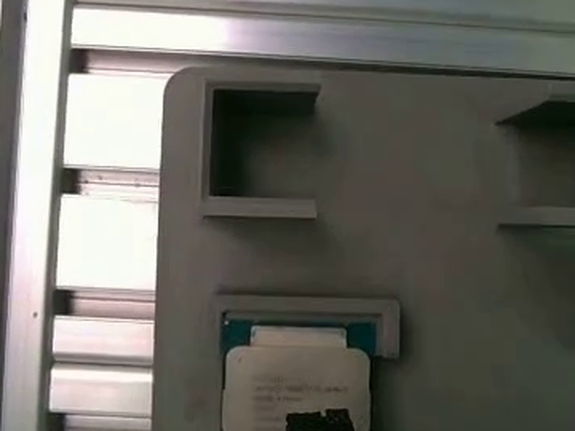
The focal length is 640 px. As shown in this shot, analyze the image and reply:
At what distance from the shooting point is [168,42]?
0.687 ft

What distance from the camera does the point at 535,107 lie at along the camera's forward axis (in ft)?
0.584

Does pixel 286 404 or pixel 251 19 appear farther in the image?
pixel 251 19

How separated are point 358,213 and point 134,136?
78 mm

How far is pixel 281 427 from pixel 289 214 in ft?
0.217

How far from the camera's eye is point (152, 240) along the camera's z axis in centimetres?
21.0

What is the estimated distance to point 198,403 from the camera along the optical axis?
0.203 metres

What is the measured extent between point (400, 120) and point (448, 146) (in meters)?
0.018

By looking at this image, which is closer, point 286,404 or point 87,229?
point 286,404

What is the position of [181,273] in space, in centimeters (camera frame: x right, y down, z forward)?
(-3.4, 1.9, 20.4)

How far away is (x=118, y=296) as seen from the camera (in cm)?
21.0

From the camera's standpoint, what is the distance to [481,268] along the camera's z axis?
0.676 ft

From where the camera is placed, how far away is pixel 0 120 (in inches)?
8.20

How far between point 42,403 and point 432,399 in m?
0.127

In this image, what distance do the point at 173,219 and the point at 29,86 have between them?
6.6cm

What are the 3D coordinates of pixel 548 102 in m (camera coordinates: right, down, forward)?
(0.071, -0.031, 0.172)

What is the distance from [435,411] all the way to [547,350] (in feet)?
0.136

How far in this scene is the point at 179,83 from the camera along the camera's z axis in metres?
0.204

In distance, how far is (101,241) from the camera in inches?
8.24

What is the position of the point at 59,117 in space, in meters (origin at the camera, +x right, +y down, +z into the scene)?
(-0.076, -0.033, 0.208)
